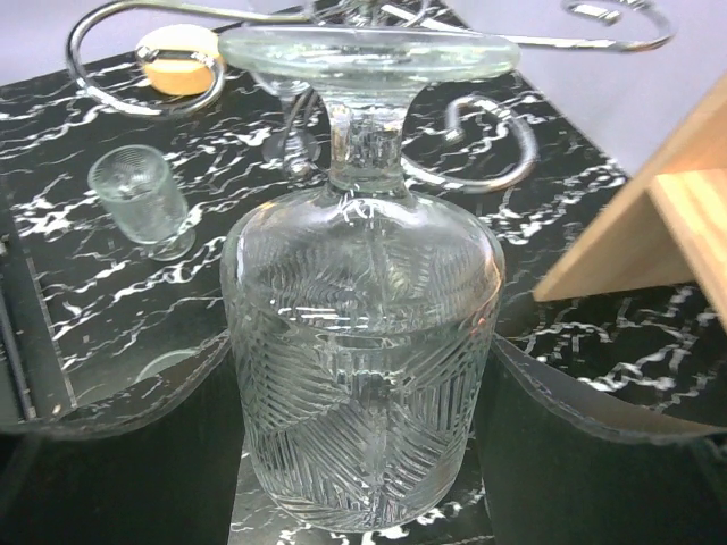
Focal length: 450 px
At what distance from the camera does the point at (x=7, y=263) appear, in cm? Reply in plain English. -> That's 48.0cm.
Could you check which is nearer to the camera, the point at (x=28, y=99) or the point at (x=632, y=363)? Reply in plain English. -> Closer: the point at (x=632, y=363)
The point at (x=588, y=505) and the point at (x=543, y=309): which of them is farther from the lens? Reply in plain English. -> The point at (x=543, y=309) is the more distant one.
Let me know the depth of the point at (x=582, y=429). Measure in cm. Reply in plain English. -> It's roughly 6.9cm from the lens.
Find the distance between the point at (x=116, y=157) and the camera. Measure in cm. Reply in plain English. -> 41.5cm or so.
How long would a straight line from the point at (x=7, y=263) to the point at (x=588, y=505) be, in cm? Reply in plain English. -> Approximately 59.6cm.
